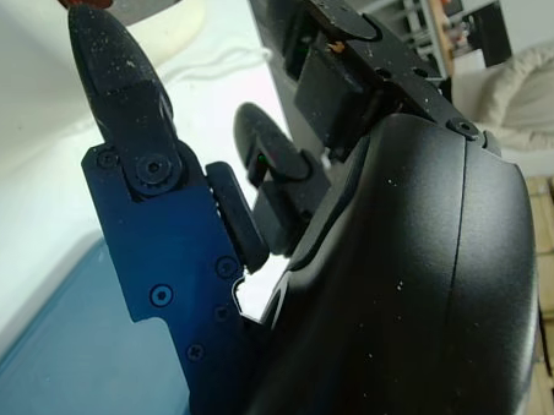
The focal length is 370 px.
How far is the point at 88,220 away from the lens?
0.950 feet

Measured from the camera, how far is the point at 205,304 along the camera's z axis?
74mm

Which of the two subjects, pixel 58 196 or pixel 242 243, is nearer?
pixel 242 243

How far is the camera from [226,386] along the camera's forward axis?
0.233ft

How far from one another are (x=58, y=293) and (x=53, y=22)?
19.3 cm

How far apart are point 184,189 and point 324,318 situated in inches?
1.56

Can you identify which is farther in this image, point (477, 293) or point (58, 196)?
point (58, 196)

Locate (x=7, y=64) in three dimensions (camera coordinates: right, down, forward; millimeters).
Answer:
(-106, -57, 142)

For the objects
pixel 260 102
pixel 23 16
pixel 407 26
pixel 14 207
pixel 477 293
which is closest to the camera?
pixel 477 293

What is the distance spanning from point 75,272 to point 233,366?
0.243m

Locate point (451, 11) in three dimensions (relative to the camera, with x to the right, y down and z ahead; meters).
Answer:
(1.359, -1.526, 2.837)

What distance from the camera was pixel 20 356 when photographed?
230mm

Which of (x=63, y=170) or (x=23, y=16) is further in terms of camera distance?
(x=63, y=170)

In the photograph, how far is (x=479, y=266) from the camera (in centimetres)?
6.7

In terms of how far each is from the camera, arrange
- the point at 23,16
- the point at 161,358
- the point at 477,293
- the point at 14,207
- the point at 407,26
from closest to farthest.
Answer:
1. the point at 477,293
2. the point at 23,16
3. the point at 14,207
4. the point at 161,358
5. the point at 407,26

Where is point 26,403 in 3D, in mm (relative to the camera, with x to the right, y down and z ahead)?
(-156, 122, 227)

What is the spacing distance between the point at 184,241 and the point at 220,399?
0.102ft

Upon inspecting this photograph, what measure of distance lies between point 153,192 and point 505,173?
0.242ft

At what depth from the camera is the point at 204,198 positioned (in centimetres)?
7.9

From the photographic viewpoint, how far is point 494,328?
2.46 inches

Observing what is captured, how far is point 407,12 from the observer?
2.835m

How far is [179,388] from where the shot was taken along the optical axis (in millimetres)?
321

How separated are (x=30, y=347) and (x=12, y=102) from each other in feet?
0.532
